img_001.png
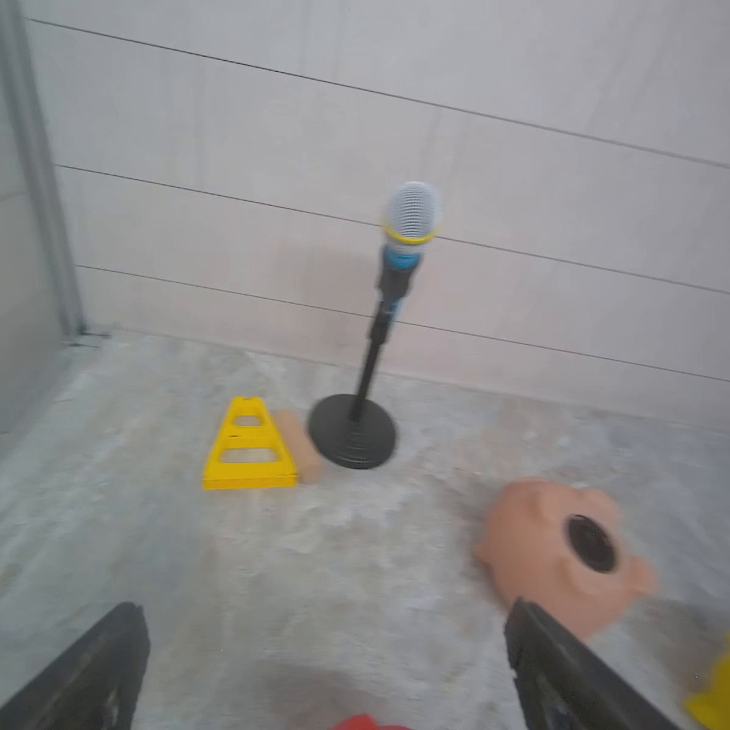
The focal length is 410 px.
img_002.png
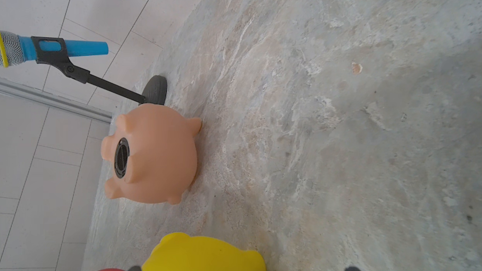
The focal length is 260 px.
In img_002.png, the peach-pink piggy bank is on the left.
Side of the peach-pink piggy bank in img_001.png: right.
